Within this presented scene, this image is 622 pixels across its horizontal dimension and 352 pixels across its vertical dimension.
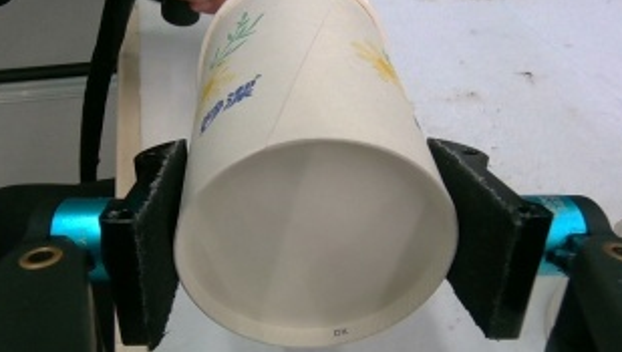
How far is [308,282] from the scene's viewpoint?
0.288 feet

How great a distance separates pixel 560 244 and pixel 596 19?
36.9cm

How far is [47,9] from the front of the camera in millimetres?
1677

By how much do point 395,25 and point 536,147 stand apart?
152mm

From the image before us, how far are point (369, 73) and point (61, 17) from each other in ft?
6.284

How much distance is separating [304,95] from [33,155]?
127.8 centimetres

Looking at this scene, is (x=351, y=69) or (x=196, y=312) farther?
(x=196, y=312)

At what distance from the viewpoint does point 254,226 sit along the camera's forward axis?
3.18 inches

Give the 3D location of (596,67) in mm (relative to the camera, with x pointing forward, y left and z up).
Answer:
(324, -197, 75)

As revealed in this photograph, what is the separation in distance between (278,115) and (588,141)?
9.85 inches

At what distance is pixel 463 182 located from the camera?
3.60 inches

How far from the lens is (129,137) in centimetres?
25.1

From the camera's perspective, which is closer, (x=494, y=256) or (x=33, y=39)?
(x=494, y=256)

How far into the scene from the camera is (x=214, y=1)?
9.64 inches

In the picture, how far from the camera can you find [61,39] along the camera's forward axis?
152.7cm

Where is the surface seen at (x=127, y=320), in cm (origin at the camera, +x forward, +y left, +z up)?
(7.6, 3.3, -2.6)

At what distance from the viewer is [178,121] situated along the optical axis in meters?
0.262

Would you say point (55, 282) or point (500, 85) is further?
point (500, 85)

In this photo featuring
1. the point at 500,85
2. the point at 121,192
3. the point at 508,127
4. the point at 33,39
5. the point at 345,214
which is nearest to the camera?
the point at 345,214

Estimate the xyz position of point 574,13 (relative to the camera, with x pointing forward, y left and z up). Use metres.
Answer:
(0.379, -0.212, 0.131)

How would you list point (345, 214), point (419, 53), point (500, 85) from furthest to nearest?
point (419, 53) > point (500, 85) > point (345, 214)

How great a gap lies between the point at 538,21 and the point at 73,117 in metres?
1.236

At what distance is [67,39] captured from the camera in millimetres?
1529
